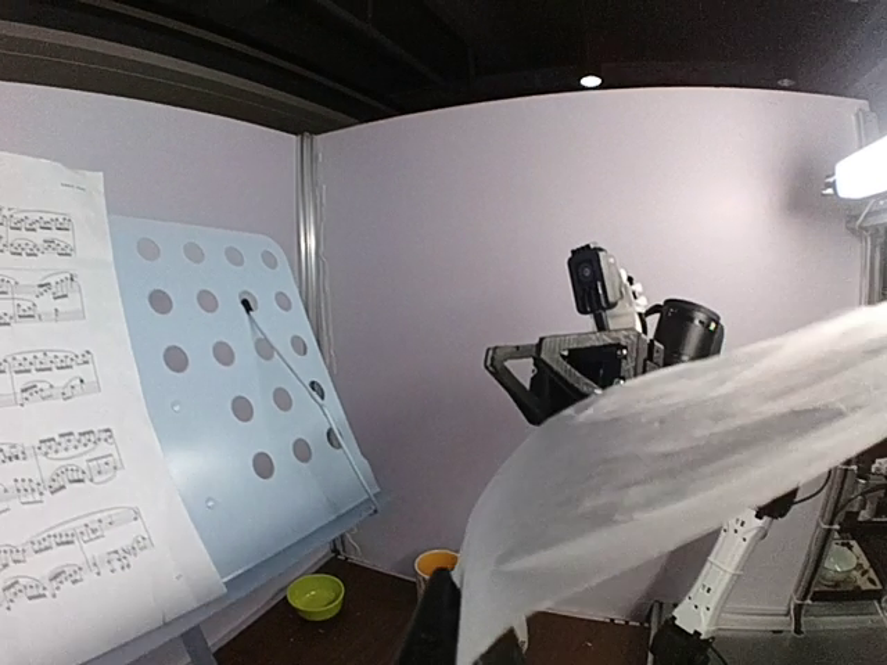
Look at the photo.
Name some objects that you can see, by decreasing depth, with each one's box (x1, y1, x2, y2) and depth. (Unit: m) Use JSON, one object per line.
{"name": "green bowl", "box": [287, 574, 345, 621], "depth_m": 0.816}
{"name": "blue music stand", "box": [90, 216, 380, 665], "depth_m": 0.305}

